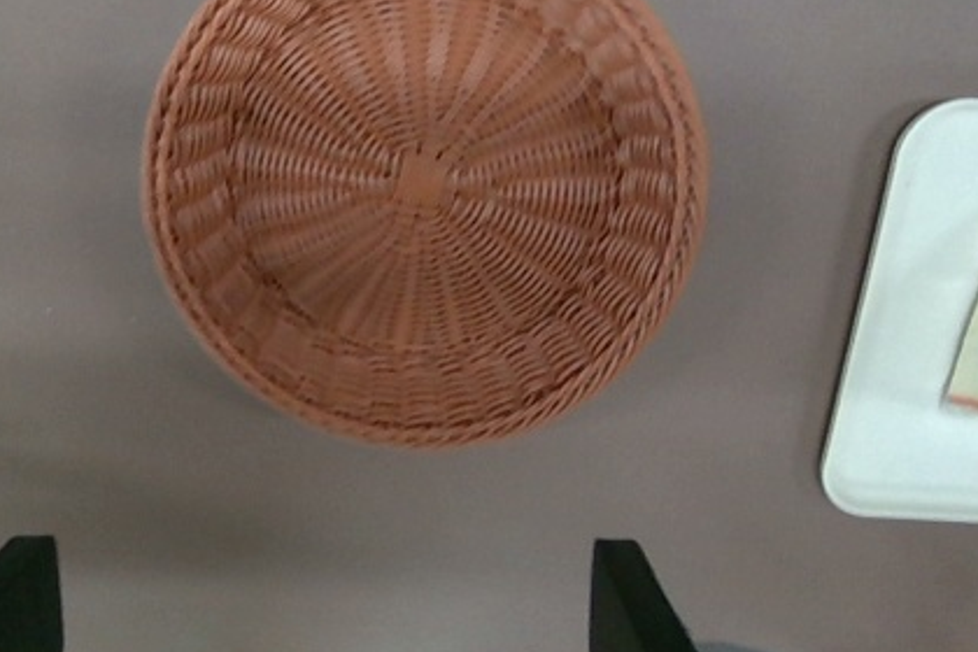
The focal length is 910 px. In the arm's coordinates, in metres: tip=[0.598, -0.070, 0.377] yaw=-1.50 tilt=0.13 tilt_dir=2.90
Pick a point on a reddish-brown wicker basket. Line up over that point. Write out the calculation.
Reddish-brown wicker basket: at (424, 173)
Where the gripper would land: (400, 169)
Error right in the picture ≈ 0.014 m
Error up in the picture ≈ -0.003 m
Picture right, in the arm's axes = (cos(yaw), sin(yaw)) = (cos(-1.50), sin(-1.50)) = (0.071, -0.997)
Picture up, in the arm's axes = (-sin(yaw), cos(yaw)) = (0.997, 0.071)
Move = error right × picture right + error up × picture up = 0.014 × (0.071, -0.997) + (-0.003) × (0.997, 0.071) = (-0.002, -0.014) m
Goal = tip + move = (0.598, -0.070) + (-0.002, -0.014) = (0.596, -0.084) m
Length of the move = √((-0.002)² + (-0.014)²) = 0.014 m
Lined up before the move (within 0.02 m)? 0.014 < 0.02, so yes
